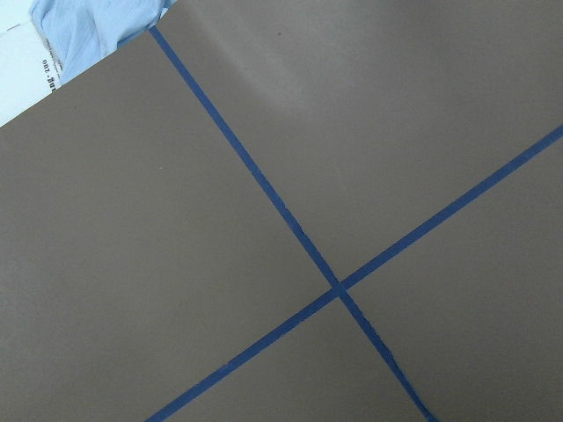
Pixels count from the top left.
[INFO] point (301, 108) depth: 462 mm
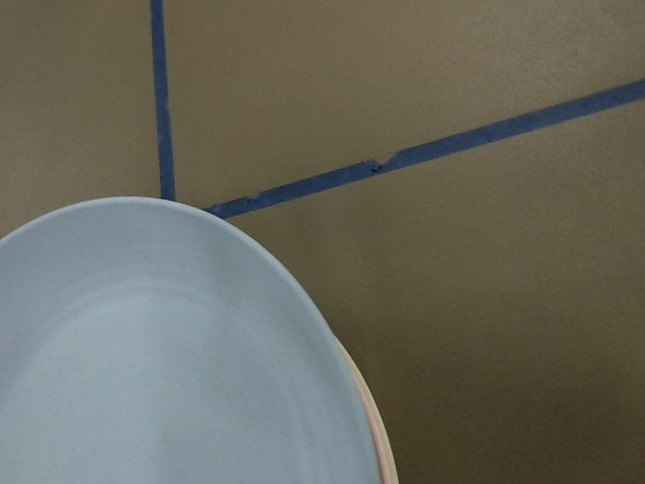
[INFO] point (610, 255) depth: 227 mm
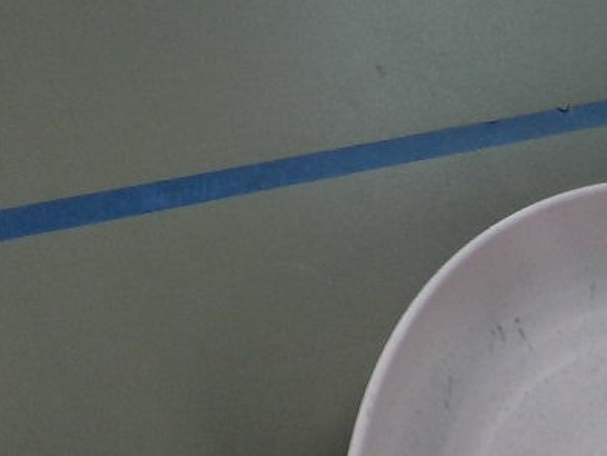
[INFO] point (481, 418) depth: 199 mm
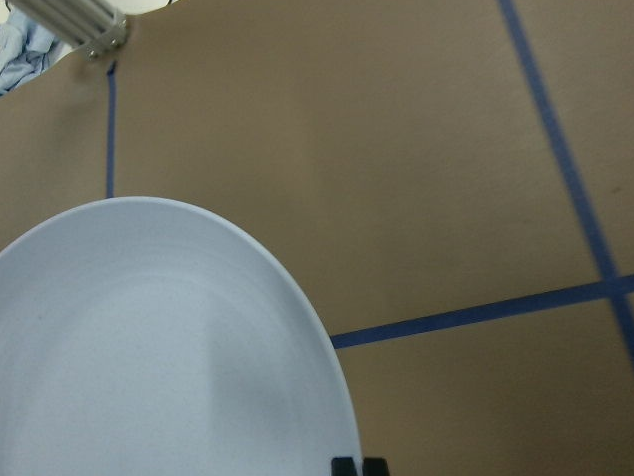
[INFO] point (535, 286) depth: 285 mm
